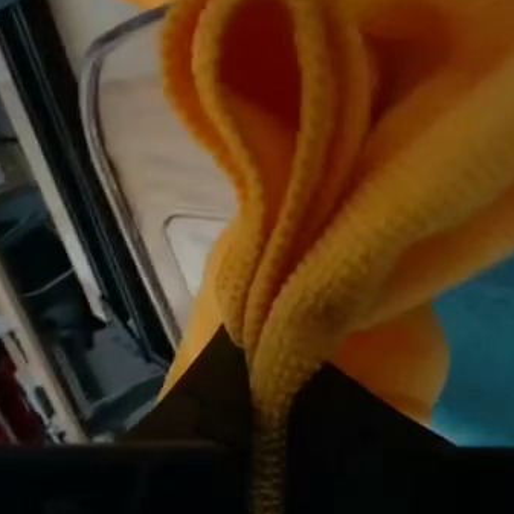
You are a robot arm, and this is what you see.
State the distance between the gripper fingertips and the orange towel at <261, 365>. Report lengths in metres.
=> I'd put it at 0.027m.
